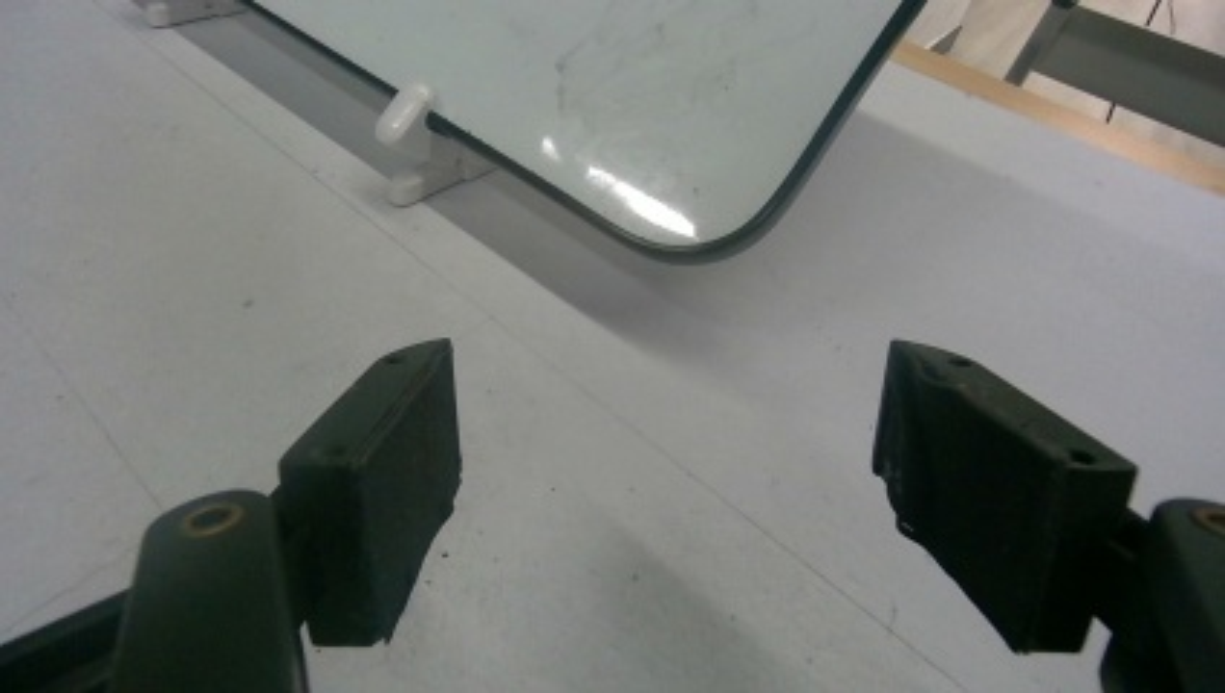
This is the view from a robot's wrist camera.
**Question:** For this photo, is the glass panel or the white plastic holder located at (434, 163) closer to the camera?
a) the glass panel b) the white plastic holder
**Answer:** a)

